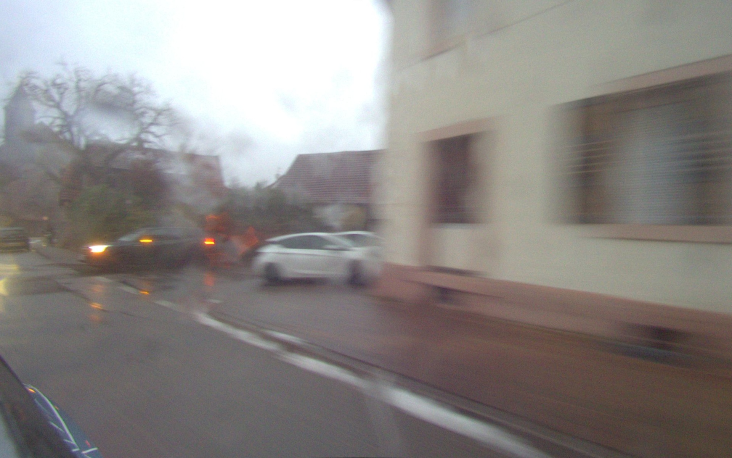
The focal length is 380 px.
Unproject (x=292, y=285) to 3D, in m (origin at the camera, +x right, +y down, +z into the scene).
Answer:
(-1.98, 1.63, 11.07)

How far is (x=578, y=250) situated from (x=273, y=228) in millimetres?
18147

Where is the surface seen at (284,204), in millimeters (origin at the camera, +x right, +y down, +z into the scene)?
(-4434, -1316, 22104)

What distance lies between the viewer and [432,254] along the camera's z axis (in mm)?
6999

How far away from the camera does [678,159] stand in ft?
14.0

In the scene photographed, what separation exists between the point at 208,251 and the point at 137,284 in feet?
18.0

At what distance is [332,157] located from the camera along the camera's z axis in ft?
130

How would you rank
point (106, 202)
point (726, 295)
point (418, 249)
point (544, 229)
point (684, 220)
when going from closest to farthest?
point (726, 295) → point (684, 220) → point (544, 229) → point (418, 249) → point (106, 202)

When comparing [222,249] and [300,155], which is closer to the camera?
[222,249]

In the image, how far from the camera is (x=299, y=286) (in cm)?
1064

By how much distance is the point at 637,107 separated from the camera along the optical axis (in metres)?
4.55

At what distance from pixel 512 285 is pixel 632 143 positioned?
2.30 m

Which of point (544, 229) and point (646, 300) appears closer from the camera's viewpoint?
point (646, 300)

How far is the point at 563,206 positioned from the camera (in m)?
5.03

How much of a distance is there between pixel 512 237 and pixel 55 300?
9467mm

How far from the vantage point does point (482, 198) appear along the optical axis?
6.10m

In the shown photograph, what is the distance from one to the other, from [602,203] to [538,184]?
88 cm

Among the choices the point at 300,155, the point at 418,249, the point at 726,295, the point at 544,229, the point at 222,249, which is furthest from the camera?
the point at 300,155

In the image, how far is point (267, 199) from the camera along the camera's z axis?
2144cm

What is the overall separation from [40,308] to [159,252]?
7335 millimetres

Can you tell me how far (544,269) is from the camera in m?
5.20

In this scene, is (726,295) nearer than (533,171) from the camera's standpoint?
Yes

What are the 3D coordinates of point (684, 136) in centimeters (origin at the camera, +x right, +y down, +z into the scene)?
(347, -95, 407)
